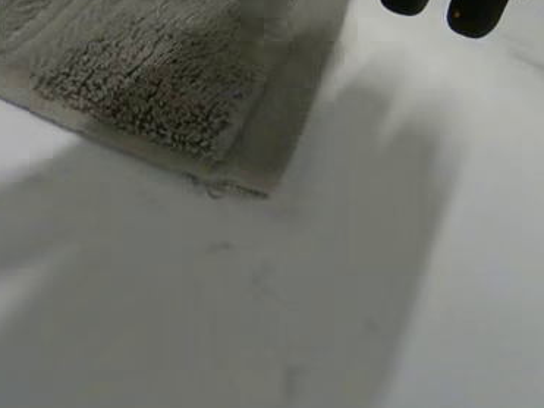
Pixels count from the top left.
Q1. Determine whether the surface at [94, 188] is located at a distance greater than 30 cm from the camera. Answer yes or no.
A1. No.

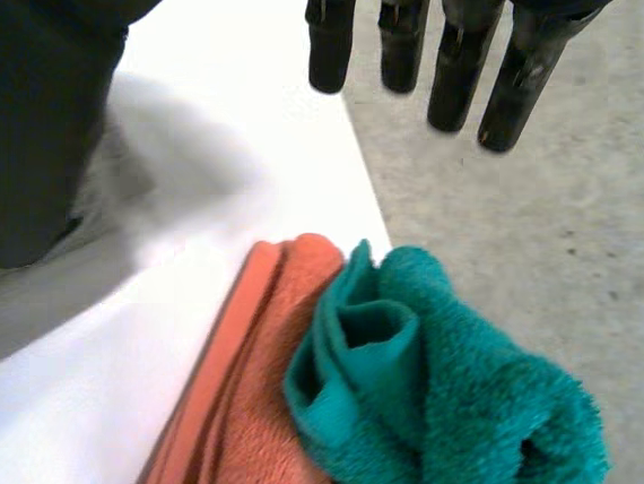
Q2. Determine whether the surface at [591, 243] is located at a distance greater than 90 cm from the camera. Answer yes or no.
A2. No.

